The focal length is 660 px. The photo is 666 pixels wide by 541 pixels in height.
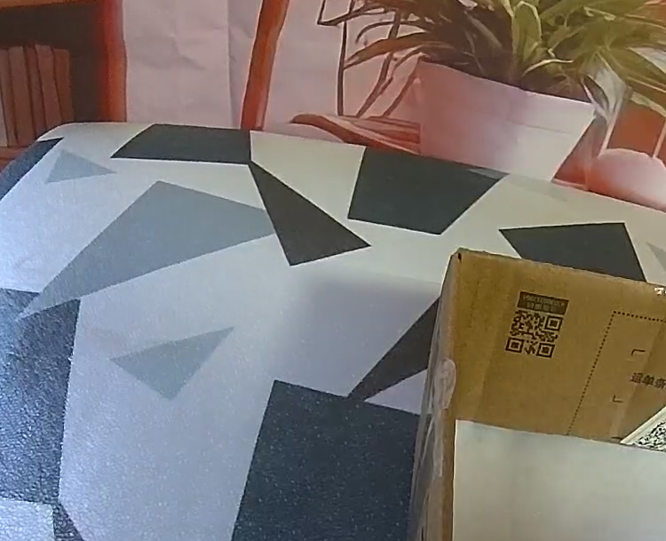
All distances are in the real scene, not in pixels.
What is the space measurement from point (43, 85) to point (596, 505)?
23.37 inches

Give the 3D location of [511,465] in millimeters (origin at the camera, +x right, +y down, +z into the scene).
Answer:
(74, 80, 259)

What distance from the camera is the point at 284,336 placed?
351mm

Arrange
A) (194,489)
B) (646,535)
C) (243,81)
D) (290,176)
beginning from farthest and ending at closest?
(243,81), (290,176), (194,489), (646,535)

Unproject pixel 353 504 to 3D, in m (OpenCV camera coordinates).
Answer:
(0.008, 0.098, 0.268)

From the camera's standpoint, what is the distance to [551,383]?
25.3cm

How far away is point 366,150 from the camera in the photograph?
54.2cm

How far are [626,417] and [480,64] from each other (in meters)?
0.334

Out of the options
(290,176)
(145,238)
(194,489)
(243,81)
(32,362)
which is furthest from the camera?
(243,81)

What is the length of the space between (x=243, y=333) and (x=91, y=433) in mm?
99

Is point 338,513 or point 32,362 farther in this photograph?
point 32,362

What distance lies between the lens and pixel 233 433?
0.296 m

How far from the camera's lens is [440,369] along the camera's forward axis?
7.15 inches

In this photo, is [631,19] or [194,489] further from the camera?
[631,19]

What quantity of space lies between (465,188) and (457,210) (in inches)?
1.50

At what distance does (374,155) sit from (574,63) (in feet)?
0.574

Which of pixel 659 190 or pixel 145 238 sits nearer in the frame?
pixel 145 238

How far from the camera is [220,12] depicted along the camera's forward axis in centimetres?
52.5

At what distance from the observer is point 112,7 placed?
535 millimetres

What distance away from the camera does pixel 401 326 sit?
0.364m

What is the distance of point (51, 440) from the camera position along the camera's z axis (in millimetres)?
286

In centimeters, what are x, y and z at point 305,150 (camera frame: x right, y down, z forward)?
(-2.3, -9.7, 53.1)

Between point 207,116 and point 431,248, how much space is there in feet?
0.875
